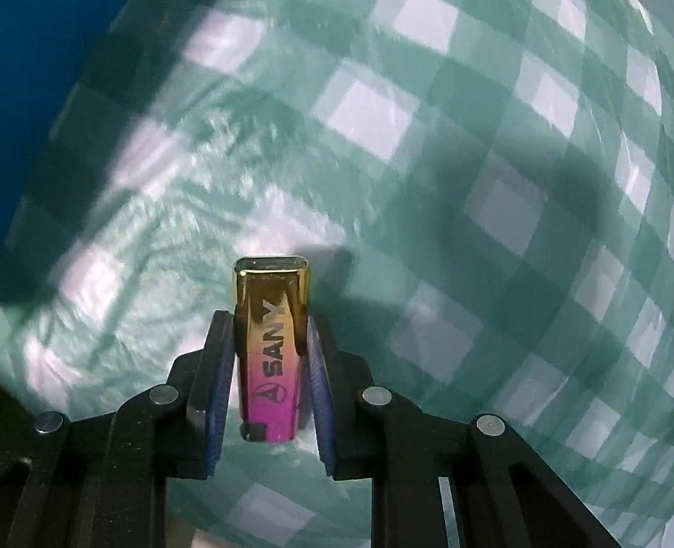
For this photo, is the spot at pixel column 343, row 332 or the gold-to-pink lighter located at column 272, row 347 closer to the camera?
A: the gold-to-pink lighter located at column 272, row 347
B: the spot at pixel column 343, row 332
A: the gold-to-pink lighter located at column 272, row 347
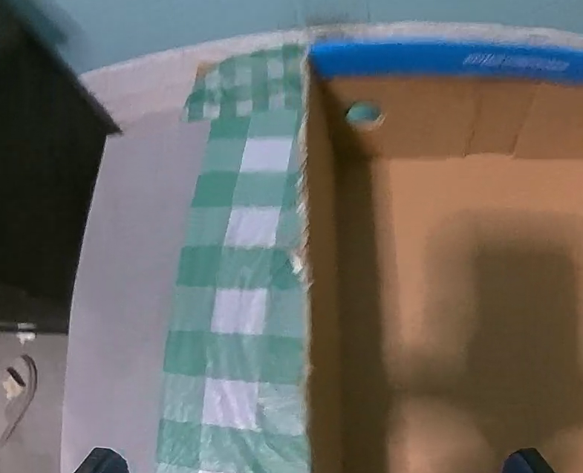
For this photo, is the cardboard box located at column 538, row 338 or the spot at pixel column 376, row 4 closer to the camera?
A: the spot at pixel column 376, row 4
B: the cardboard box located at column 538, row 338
B: the cardboard box located at column 538, row 338
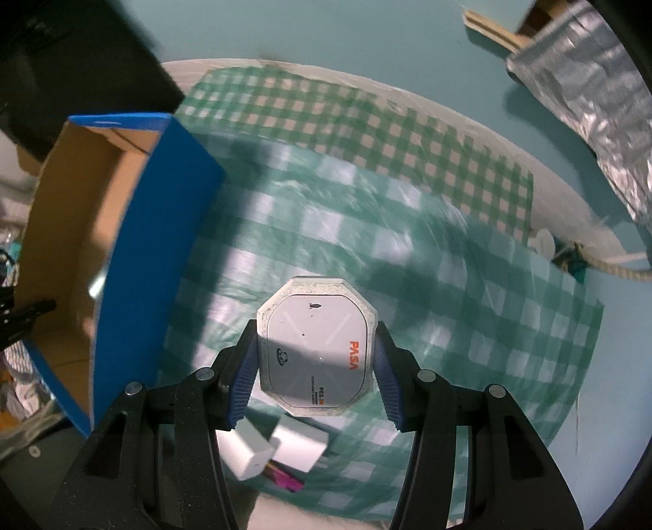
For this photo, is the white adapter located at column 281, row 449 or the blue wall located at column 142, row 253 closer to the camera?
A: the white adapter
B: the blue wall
B: the blue wall
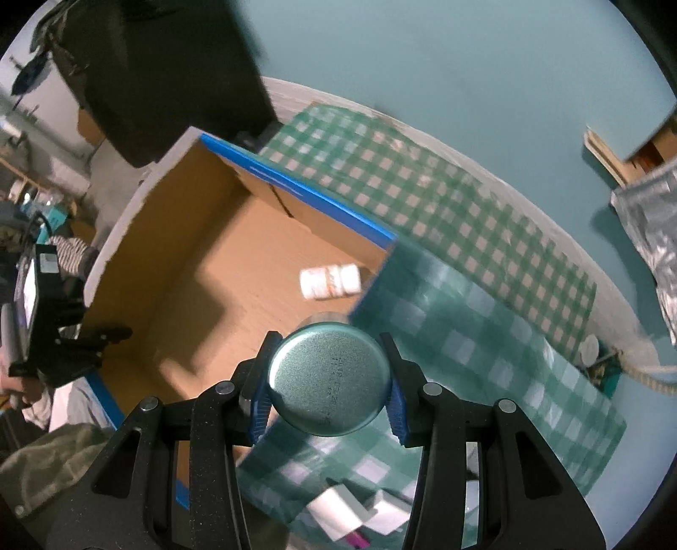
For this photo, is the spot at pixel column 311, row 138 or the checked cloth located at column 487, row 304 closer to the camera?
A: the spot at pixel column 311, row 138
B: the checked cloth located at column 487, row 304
B: the checked cloth located at column 487, row 304
